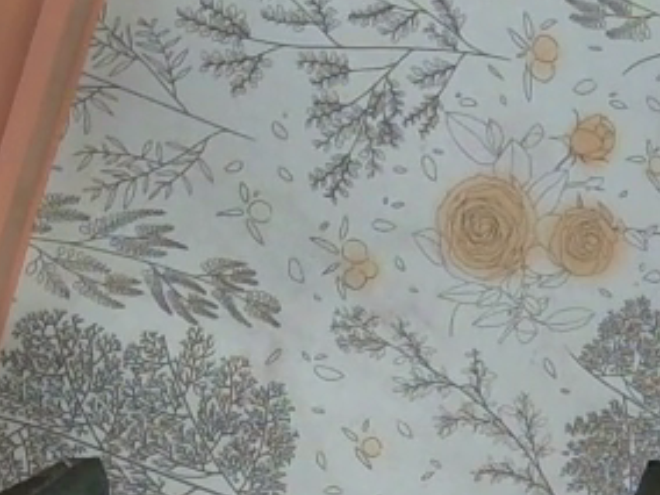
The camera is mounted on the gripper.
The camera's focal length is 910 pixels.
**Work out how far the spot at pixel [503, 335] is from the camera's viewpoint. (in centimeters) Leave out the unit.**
34.5

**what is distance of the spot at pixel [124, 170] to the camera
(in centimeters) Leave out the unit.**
32.1

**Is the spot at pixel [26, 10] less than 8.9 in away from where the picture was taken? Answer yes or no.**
no

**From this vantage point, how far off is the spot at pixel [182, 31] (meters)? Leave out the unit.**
0.328

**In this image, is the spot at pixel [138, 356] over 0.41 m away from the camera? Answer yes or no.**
no

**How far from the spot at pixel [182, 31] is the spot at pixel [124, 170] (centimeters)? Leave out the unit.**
5.2

